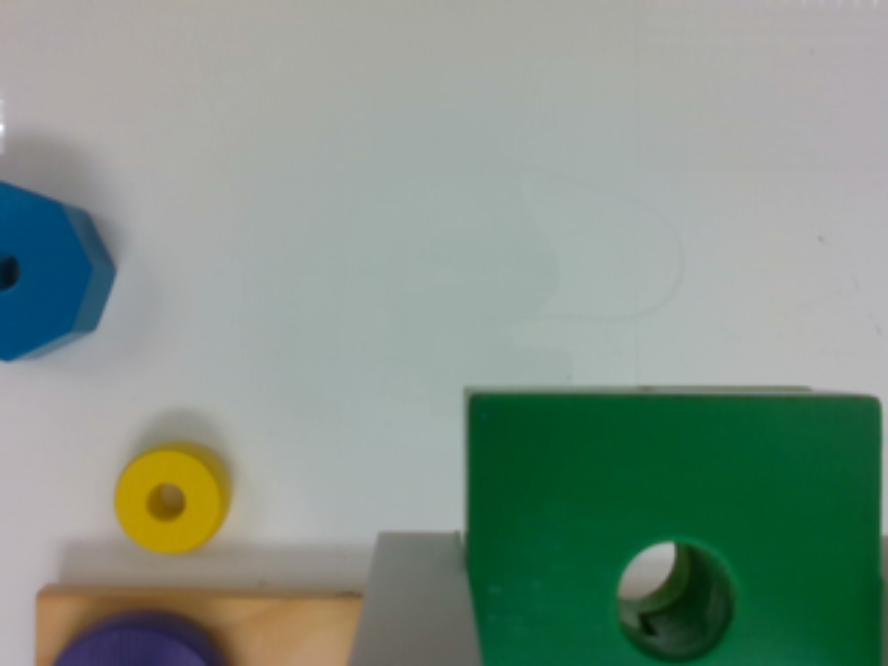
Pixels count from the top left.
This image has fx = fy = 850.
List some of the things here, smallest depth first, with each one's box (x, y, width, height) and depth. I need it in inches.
1. blue hexagonal block: [0, 183, 117, 178], 13.9 in
2. wooden board: [36, 586, 325, 80], 14.4 in
3. yellow ring: [117, 441, 113, 114], 14.4 in

